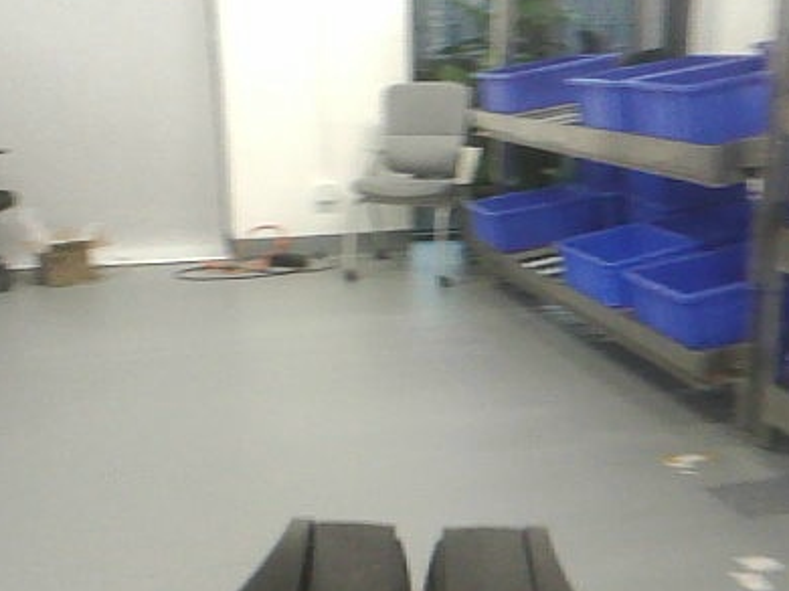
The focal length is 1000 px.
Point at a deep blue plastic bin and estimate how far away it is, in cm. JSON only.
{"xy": [599, 256], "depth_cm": 313.3}
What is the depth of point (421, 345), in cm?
323.0
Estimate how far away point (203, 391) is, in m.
2.831
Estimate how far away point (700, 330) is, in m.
2.518
